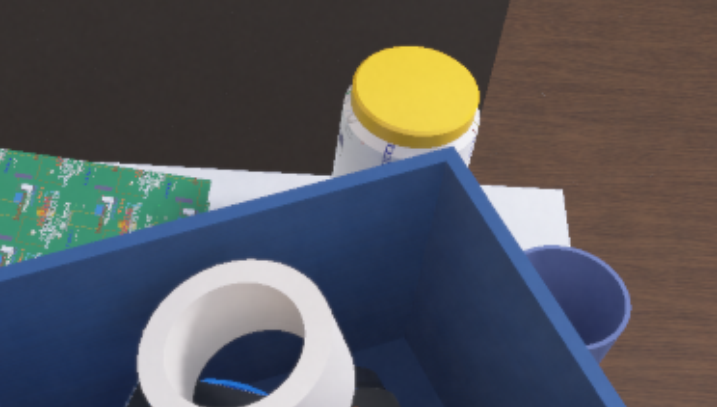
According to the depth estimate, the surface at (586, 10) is 253.5 cm from the camera.
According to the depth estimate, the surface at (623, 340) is 209.4 cm from the camera.
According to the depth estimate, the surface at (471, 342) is 89.7 cm from the camera.
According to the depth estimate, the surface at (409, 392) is 96.2 cm from the camera.
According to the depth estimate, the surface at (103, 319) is 83.6 cm from the camera.
